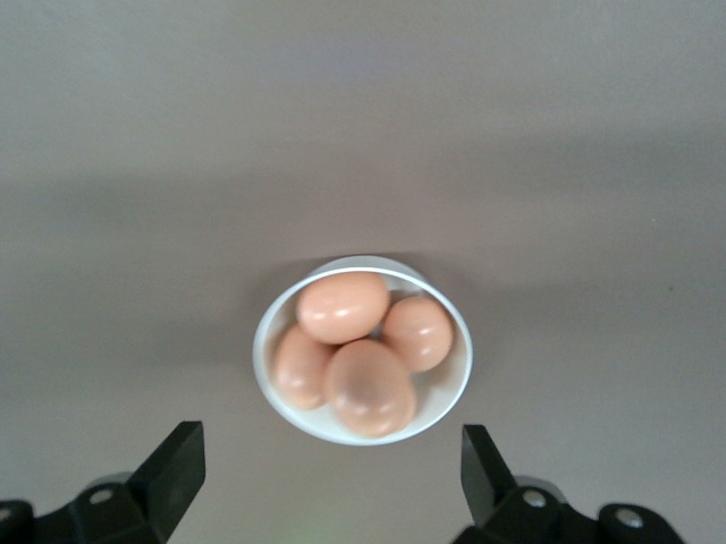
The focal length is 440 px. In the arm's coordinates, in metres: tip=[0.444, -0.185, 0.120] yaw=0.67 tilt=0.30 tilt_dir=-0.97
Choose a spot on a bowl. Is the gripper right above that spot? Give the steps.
Bowl: pixel (439, 385)
Going straight down, the gripper lands at: (346, 331)
Error right in the image: about 0.053 m
Error up in the image: about -0.044 m
Image right, in the arm's axes = (cos(yaw), sin(yaw)) = (cos(0.67), sin(0.67)) = (0.784, 0.621)
Image up, in the arm's axes = (-sin(yaw), cos(yaw)) = (-0.621, 0.784)
Move = error right * image right + error up * image up = 0.053 * (0.784, 0.621) + (-0.044) * (-0.621, 0.784) = (0.069, -0.002) m
Goal = tip + move = (0.444, -0.185) + (0.069, -0.002) = (0.513, -0.187) m
Distance to move = sqrt(0.069^2 + (-0.002)^2) = 0.069 m
Lined up (within 0.02 m)? 0.069 >= 0.02, so no
